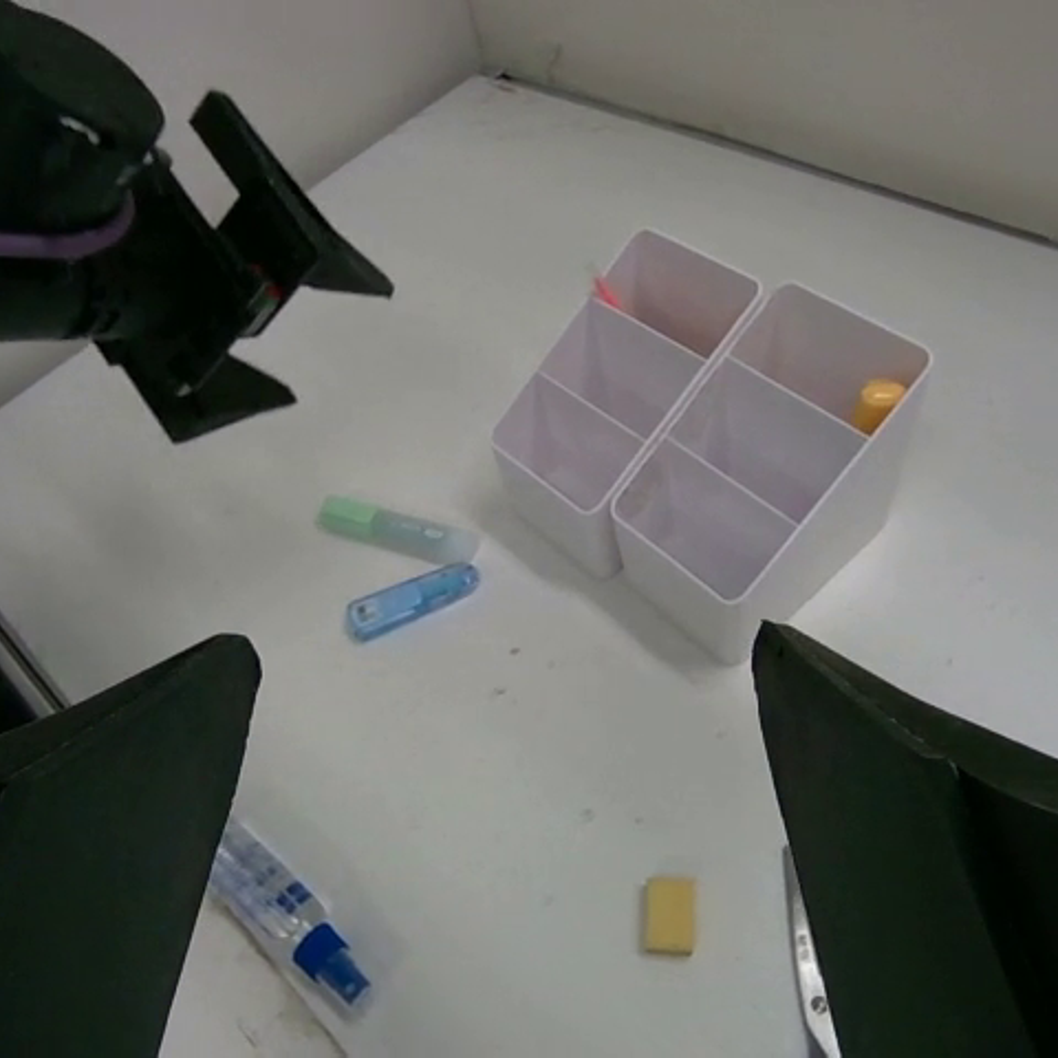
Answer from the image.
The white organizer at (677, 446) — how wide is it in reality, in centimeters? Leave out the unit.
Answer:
21.6
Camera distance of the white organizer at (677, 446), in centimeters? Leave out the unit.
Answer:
46.7
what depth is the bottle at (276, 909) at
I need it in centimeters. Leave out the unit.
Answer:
43.8
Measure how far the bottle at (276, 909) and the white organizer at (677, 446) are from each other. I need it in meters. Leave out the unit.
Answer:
0.316
